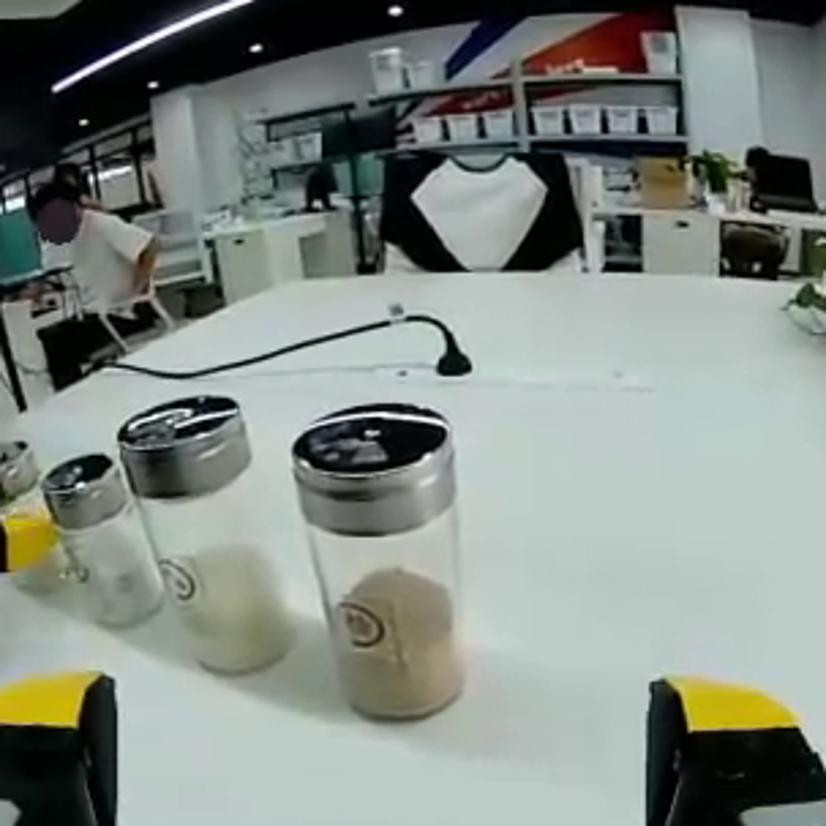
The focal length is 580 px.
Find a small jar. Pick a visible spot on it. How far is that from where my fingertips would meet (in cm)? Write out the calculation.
Where the fingertips would meet: at (429, 662), depth ≈ 12.8 cm
Small jar: at (377, 462), depth ≈ 17.2 cm
Forward = object depth − fingertip depth = 17.2 − 12.8 = 4.4 cm
Right of the fingertips ≈ -1.2 cm
Down from the fingertips ≈ -4.5 cm
Total distance = √(forward² + right² + down²) = √(4.4² + (-1.2)² + (-4.5)²) = 6.4 cm
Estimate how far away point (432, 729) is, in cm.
21.0
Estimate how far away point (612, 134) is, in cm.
400.1
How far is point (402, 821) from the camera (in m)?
0.172
